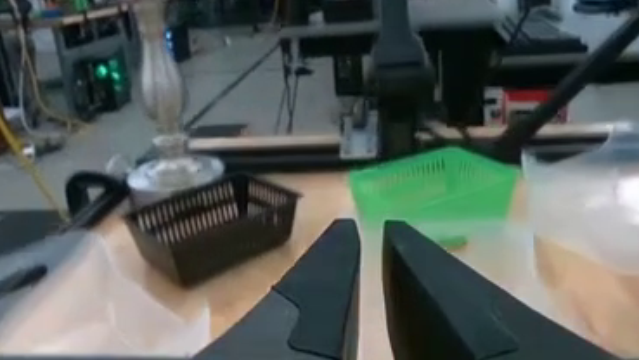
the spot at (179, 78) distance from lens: 27in.
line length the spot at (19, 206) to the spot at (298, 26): 97in.
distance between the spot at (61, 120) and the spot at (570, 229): 181in.
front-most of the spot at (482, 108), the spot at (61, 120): The spot at (482, 108).
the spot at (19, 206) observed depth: 120in.
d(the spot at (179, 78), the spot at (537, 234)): 18in.
